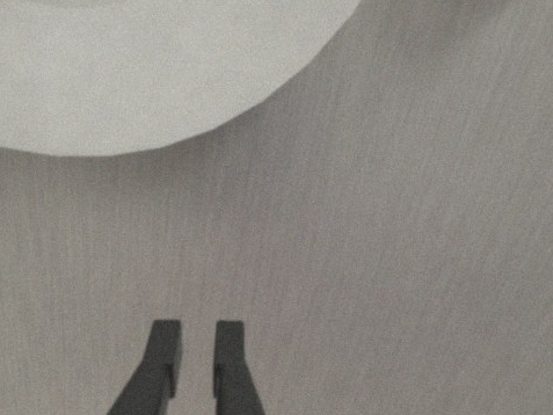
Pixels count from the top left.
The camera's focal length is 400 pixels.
The estimated depth of the point at (50, 249) from the camera is 18.1 centimeters.
Looking through the camera, the point at (26, 408) is about 22.1 centimeters away.
From where the picture was taken, the point at (437, 261) is about 20.9 centimeters away.
Comparing the point at (123, 271) and the point at (370, 68), the smaller distance from the camera belongs to the point at (370, 68).
